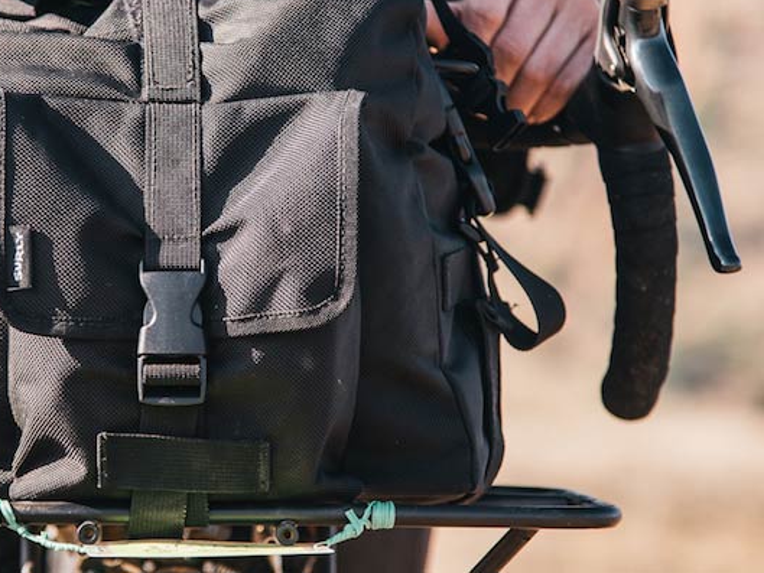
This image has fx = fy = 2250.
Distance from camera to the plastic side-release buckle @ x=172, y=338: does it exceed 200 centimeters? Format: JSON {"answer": false}
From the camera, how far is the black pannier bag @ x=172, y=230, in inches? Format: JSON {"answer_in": 38.2}
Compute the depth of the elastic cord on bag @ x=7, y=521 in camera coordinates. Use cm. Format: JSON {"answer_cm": 96.6}
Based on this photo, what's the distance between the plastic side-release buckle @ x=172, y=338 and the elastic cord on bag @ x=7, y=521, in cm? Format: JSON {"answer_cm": 10.8}
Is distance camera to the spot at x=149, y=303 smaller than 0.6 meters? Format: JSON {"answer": false}
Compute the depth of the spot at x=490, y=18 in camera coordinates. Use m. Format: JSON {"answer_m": 1.175}
